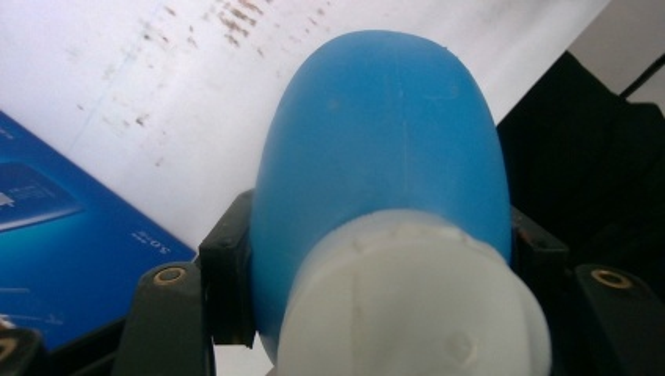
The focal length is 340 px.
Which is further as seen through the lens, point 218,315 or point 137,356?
point 218,315

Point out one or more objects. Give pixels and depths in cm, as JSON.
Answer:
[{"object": "bottle", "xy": [383, 148], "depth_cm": 7.2}]

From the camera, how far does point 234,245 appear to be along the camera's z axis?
7.7cm

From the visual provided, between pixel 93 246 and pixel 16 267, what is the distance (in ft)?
0.18

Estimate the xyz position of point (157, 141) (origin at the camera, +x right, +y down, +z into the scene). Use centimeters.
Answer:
(-17.4, -4.7, 33.7)

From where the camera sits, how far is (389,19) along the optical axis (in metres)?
0.31

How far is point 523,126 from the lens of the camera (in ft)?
1.54

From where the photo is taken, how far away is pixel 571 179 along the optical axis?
18.42 inches

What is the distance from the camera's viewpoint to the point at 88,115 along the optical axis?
334mm

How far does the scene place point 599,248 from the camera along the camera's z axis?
1.418 ft

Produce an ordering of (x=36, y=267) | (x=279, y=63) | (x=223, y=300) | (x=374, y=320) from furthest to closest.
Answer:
(x=279, y=63) → (x=36, y=267) → (x=223, y=300) → (x=374, y=320)

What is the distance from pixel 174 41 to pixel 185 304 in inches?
12.73

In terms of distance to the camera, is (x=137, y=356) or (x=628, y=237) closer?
(x=137, y=356)

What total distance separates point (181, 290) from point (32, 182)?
314 mm

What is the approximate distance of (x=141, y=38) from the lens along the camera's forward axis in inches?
12.52

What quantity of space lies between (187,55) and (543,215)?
498mm

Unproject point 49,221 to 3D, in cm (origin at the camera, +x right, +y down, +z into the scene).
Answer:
(-22.3, 2.6, 26.5)

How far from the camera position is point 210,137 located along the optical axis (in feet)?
1.10
